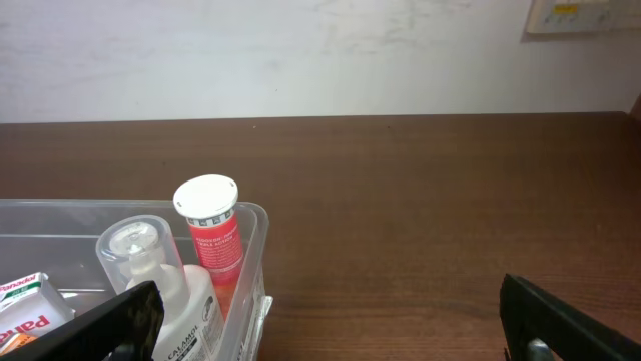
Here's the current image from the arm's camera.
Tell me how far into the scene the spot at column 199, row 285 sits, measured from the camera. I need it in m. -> approx. 0.18 meters
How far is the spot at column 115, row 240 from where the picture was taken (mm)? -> approx. 183 millimeters
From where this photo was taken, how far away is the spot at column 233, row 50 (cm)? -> approx. 55 centimeters
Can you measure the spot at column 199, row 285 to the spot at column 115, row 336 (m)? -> approx. 0.11 meters
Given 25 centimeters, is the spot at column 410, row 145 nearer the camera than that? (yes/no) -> no
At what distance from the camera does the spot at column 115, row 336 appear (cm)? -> approx. 7 centimeters
